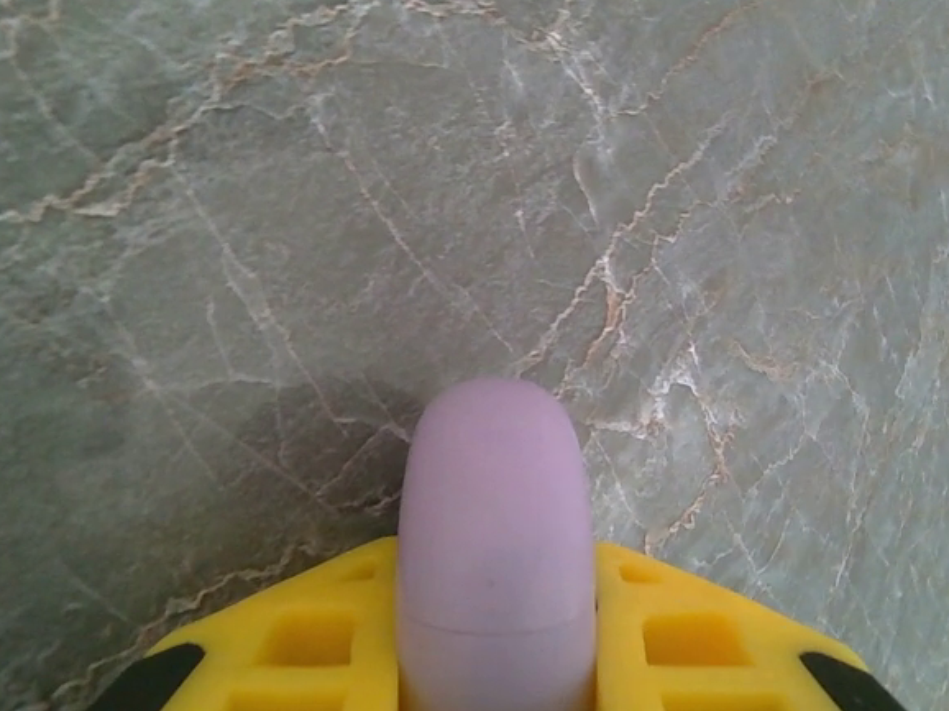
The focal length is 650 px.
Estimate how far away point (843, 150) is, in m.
0.193
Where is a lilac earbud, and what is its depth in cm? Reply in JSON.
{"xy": [495, 623], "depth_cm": 5.6}
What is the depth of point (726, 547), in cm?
14.8
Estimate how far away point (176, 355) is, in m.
0.080
